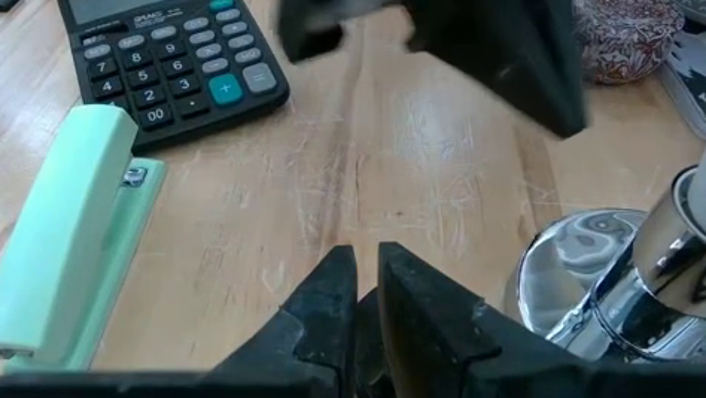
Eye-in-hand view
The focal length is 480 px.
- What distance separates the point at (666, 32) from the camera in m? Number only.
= 0.278
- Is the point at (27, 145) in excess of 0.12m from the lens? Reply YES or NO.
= YES
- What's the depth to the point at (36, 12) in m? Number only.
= 0.379
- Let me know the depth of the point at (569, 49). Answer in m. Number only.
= 0.199
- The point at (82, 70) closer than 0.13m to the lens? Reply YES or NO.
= NO
